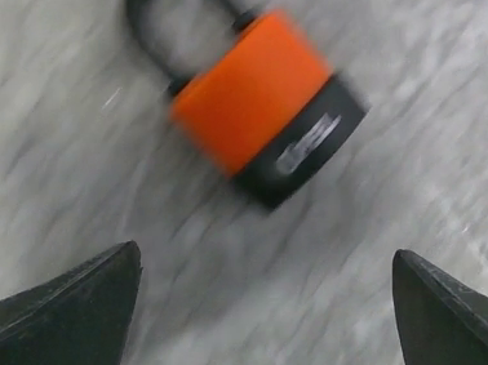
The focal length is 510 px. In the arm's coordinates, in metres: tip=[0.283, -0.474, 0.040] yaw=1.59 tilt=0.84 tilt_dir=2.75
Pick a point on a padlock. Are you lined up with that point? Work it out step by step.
Padlock: at (270, 111)
Spot straight below the gripper: (242, 243)
Gap right in the image ≈ 0.001 m
Gap up in the image ≈ 0.043 m
Image right, in the arm's axes = (cos(yaw), sin(yaw)) = (cos(1.59), sin(1.59)) = (-0.019, 1.000)
Image up, in the arm's axes = (-sin(yaw), cos(yaw)) = (-1.000, -0.019)
Move = gap right * image right + gap up * image up = 0.001 * (-0.019, 1.000) + 0.043 * (-1.000, -0.019) = (-0.043, 0.000) m
New position = tip + move = (0.283, -0.474) + (-0.043, 0.000) = (0.240, -0.474) m
Length of the move = sqrt((-0.043)^2 + 0.000^2) = 0.043 m
Lined up (within 0.02 m)? 0.043 >= 0.02, so no
